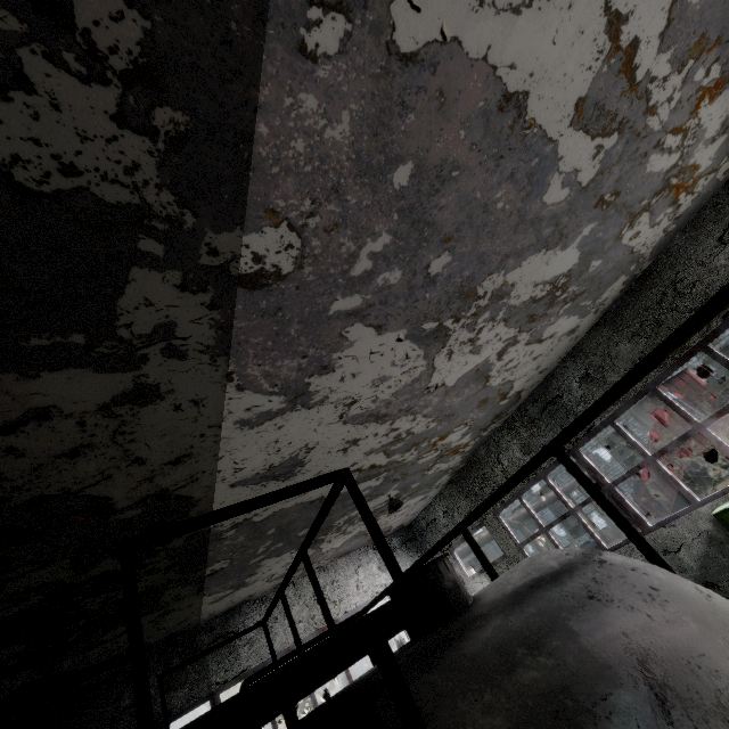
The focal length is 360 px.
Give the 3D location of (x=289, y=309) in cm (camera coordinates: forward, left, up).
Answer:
(404, 83, 61)

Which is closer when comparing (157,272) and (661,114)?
(157,272)

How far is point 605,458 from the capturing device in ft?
104

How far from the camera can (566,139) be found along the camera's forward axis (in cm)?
421

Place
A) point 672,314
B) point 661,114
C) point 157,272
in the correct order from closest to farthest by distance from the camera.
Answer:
point 157,272 → point 661,114 → point 672,314

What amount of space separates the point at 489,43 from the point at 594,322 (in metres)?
7.93

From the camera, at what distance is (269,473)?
21.7ft

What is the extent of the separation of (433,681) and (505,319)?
221 inches

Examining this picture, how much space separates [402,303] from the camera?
4926mm

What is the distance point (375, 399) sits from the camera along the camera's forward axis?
6.51m

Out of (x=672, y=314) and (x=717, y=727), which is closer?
(x=717, y=727)

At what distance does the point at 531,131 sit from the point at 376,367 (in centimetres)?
353

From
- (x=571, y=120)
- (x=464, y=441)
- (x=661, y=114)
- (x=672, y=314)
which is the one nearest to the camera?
(x=571, y=120)

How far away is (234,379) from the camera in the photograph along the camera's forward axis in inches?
174

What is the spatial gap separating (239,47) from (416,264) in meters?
2.74

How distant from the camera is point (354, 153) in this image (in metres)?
3.13

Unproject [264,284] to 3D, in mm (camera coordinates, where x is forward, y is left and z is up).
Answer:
(3650, 998, 804)

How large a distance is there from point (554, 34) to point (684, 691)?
5001 mm

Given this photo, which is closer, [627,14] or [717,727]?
[717,727]

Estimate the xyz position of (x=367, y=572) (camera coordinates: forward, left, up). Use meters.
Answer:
(14.83, -0.12, -8.46)

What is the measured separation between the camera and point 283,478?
23.1 feet

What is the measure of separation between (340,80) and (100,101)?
62.0 inches

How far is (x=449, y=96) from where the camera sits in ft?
10.4
